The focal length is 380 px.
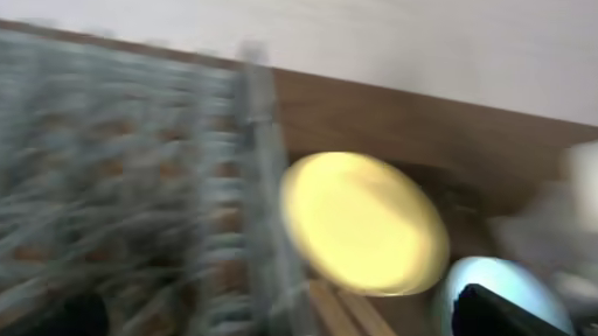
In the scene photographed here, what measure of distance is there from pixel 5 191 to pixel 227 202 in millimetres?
190

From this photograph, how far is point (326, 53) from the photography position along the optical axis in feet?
1.943

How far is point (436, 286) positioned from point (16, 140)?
44.9 cm

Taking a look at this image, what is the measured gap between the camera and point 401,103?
2.156 feet

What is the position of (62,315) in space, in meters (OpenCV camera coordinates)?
(-0.048, 0.030, 0.073)

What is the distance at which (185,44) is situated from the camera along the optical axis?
1.740 feet

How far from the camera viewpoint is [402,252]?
0.438m

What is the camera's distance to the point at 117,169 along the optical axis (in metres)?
0.352

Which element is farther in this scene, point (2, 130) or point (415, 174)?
point (415, 174)

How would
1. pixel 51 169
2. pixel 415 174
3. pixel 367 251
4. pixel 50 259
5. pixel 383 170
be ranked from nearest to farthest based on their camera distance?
pixel 50 259 → pixel 51 169 → pixel 367 251 → pixel 383 170 → pixel 415 174

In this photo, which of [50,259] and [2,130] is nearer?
[50,259]

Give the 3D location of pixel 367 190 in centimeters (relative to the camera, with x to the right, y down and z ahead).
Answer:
(8.4, 2.8, 48.0)

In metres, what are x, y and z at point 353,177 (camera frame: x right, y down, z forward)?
(0.067, 0.013, 0.484)

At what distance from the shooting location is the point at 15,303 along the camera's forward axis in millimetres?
253

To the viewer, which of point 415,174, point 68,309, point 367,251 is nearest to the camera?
point 68,309

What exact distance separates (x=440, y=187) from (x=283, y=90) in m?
0.265

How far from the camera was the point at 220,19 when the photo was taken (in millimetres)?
511

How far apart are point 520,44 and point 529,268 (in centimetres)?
38.0

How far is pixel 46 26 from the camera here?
467 mm

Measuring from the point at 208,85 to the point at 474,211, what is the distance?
398 millimetres

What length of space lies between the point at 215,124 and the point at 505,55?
527 mm

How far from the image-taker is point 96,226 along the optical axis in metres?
0.311
